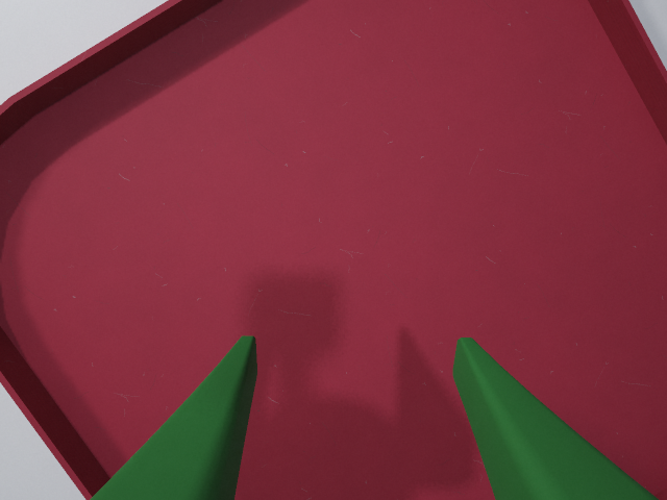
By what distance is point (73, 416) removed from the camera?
0.722 ft

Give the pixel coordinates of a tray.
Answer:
(341,234)

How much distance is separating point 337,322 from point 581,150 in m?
0.140

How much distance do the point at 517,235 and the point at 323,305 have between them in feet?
0.317

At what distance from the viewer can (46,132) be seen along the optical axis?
21.2 centimetres

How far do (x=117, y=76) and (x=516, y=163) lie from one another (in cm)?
18.3

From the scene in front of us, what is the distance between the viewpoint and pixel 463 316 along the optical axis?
0.231 meters

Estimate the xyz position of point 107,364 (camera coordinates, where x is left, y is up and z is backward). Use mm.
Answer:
(101, -51, -220)

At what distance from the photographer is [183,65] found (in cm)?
21.4

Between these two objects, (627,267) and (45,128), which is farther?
(627,267)

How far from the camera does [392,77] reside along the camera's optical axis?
0.726ft

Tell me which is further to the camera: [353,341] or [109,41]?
[353,341]

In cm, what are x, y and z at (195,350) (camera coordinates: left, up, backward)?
(6.3, -4.6, -22.2)

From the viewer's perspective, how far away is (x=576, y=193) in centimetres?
23.1

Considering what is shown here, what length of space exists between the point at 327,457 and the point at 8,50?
23.0 cm

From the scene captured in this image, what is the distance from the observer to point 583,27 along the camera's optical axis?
0.226 metres

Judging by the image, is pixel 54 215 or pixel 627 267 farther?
pixel 627 267

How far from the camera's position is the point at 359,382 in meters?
0.229
